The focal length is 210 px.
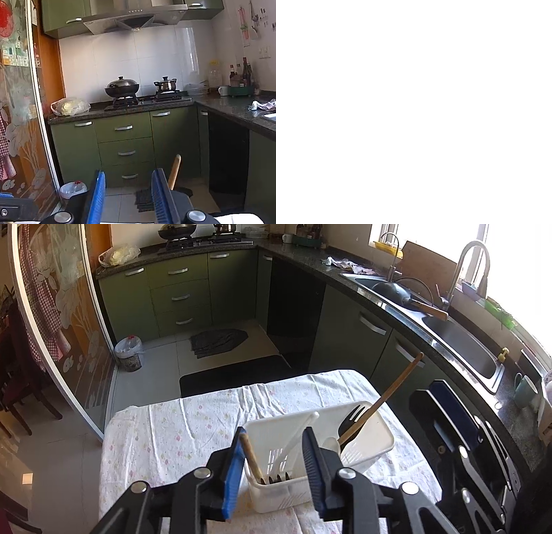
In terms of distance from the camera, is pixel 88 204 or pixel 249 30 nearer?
pixel 88 204

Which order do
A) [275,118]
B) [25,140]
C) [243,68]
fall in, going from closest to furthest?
1. [275,118]
2. [25,140]
3. [243,68]

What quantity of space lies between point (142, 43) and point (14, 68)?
1.345 meters

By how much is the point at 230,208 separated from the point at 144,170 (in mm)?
879

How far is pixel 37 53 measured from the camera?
172.1 centimetres

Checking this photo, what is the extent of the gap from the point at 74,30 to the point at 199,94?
142.7 centimetres

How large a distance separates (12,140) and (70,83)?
1169 millimetres

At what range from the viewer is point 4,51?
3.915 ft

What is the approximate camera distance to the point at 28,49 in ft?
5.111

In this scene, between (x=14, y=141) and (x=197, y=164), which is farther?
(x=197, y=164)

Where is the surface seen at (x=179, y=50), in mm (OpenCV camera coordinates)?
(458, -670, 2224)

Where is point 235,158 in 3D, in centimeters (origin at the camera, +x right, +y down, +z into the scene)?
(52.2, 23.9, 102.6)

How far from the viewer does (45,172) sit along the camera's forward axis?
1602mm

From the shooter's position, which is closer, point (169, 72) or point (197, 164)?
point (197, 164)

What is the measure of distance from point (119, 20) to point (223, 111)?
122.6cm

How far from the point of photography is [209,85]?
2202 millimetres

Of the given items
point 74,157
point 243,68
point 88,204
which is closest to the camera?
point 88,204

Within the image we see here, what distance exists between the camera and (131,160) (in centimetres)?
181.4

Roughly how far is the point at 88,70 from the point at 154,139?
106.3 cm

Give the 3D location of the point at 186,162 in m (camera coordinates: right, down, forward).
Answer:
(0.437, 0.440, 1.822)

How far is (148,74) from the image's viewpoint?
225.0cm

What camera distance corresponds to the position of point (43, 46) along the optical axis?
1863 mm

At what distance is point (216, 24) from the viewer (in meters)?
2.074
